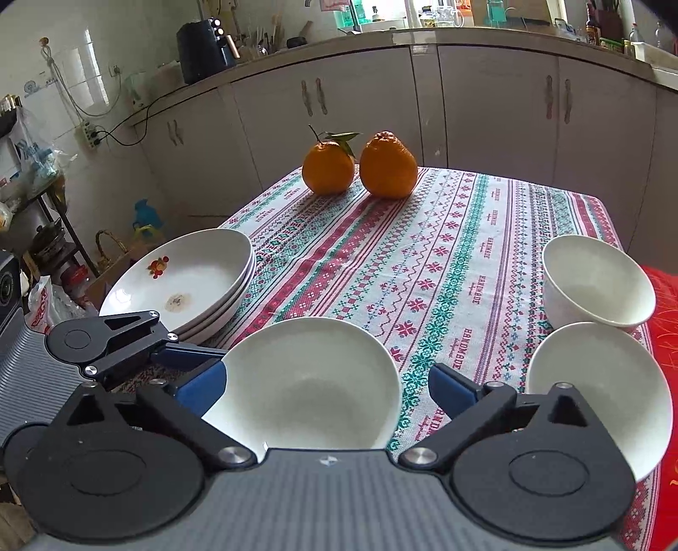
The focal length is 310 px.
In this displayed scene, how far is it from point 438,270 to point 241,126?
4.055 feet

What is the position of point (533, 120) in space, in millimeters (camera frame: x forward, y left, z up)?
(712, -633, 526)

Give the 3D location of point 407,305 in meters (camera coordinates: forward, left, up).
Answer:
(0.269, -0.069, -0.012)

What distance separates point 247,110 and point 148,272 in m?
1.082

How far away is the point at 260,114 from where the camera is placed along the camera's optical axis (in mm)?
1123

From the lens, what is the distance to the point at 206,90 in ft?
3.659

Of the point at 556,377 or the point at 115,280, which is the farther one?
the point at 115,280

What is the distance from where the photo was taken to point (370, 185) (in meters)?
0.409

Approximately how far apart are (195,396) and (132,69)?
2129mm

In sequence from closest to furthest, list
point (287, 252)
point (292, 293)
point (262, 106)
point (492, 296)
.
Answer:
point (492, 296)
point (292, 293)
point (287, 252)
point (262, 106)

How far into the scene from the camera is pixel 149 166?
160.2cm

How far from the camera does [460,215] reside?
0.366 meters

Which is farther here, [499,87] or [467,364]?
[499,87]

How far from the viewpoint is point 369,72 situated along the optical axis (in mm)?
850

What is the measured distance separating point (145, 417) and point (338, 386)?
13.9cm

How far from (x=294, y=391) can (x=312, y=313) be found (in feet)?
0.299

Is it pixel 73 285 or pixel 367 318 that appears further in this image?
pixel 73 285

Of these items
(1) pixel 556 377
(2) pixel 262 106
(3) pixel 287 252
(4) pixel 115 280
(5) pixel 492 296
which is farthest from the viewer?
(2) pixel 262 106

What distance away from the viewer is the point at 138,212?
1467mm

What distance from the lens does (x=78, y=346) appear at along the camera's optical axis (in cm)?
14.0

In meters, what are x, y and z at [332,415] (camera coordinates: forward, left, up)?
(0.196, -0.003, -0.082)

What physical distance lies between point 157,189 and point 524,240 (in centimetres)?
197.5

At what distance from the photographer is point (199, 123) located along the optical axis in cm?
126.9
